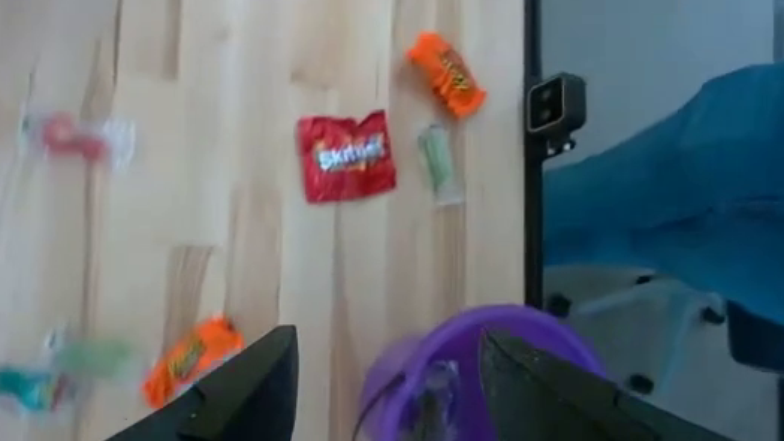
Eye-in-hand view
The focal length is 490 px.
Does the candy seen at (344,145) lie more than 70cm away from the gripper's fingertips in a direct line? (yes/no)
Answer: no
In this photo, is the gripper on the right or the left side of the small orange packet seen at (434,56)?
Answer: left
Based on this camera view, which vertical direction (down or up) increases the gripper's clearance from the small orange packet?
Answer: down
